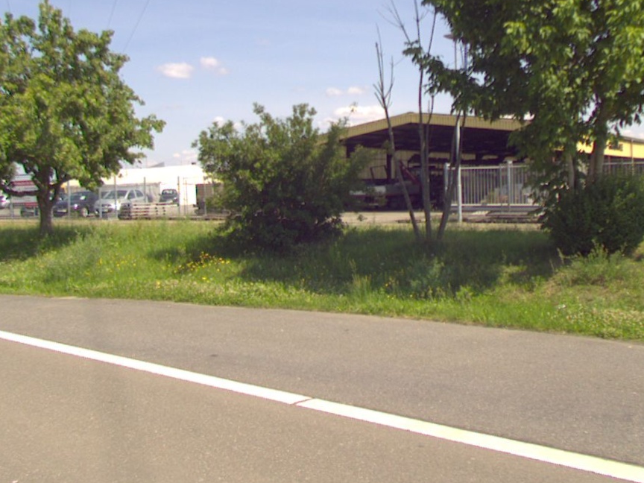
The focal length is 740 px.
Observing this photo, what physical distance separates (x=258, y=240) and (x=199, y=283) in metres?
1.43

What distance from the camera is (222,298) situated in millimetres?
11506

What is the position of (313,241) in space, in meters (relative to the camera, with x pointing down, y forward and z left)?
(-0.02, 14.61, 0.18)

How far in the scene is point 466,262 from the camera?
40.3 ft

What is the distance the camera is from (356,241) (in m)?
14.6

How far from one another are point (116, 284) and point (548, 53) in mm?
8143

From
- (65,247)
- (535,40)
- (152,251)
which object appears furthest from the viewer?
(65,247)

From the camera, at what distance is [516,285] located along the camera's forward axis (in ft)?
36.2

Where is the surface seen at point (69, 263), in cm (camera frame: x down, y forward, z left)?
(40, 1399, 474)

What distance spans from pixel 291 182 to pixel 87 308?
14.5 ft

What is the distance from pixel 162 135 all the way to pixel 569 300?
407 inches

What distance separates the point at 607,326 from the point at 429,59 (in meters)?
4.69

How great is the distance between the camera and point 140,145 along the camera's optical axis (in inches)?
677

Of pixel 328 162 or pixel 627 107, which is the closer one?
pixel 627 107

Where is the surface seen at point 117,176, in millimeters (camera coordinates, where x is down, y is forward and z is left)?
(-1437, 16731, 4636)

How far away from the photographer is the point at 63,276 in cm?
1390

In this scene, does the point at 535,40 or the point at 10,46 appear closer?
the point at 535,40

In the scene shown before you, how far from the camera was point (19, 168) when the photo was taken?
754 inches

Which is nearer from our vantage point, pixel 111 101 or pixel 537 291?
pixel 537 291

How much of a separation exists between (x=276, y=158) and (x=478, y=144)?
40150 mm

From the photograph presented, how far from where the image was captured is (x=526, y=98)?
36.2ft

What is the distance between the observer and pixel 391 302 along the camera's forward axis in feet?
34.7

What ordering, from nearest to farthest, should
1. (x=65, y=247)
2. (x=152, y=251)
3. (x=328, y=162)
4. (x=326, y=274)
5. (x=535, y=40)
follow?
(x=535, y=40), (x=326, y=274), (x=328, y=162), (x=152, y=251), (x=65, y=247)
